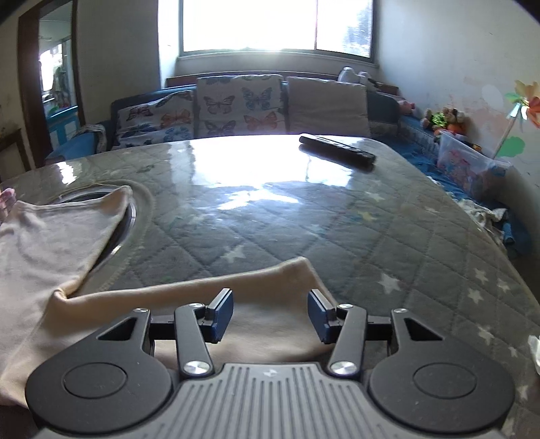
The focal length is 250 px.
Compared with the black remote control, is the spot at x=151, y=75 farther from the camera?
Yes
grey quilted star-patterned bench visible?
Yes
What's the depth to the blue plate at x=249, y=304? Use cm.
I can't see the blue plate here.
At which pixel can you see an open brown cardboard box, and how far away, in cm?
There isn't an open brown cardboard box in this view.
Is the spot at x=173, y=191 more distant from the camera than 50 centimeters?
No
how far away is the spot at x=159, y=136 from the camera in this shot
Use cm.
142.8 centimeters
